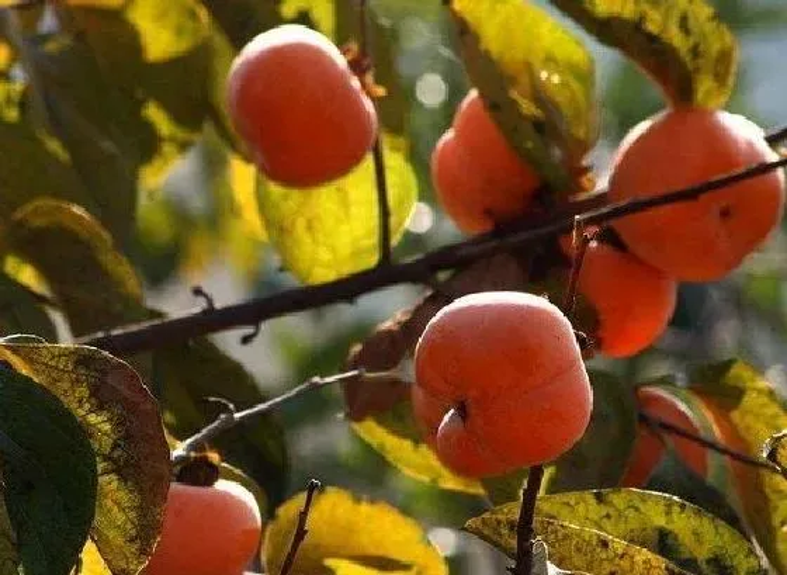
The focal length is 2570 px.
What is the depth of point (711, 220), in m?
1.018
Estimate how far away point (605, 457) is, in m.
0.979
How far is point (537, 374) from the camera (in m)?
0.810
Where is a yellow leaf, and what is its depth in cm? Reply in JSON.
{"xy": [337, 218], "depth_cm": 113.6}
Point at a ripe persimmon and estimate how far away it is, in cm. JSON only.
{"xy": [499, 383], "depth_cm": 81.1}
